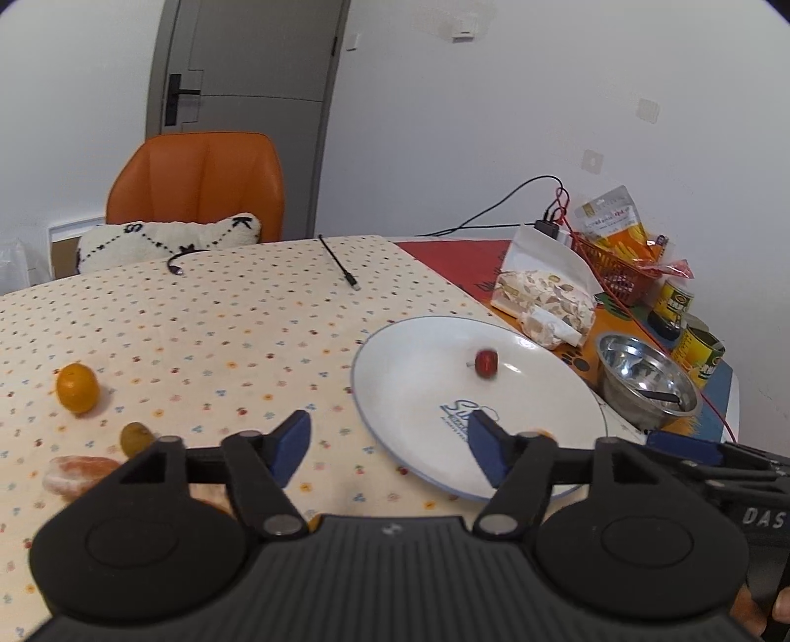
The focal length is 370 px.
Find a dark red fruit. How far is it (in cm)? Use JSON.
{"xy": [486, 363], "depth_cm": 32.1}
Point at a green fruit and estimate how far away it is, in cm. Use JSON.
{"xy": [135, 437], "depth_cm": 18.3}
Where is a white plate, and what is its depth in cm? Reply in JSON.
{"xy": [414, 345], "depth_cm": 32.3}
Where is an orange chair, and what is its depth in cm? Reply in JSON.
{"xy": [197, 185], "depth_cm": 78.0}
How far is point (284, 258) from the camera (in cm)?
50.2
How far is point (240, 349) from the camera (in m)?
0.312
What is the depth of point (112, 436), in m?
0.198
